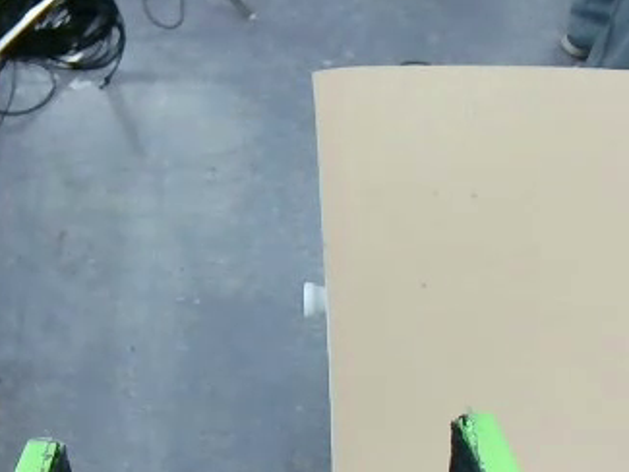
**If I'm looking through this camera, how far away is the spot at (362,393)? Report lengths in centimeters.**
50.3

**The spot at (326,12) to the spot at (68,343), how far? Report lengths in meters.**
1.119

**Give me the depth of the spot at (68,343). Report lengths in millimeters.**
1425

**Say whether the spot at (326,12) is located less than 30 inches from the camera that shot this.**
nope

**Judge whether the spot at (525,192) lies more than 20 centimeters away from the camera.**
yep

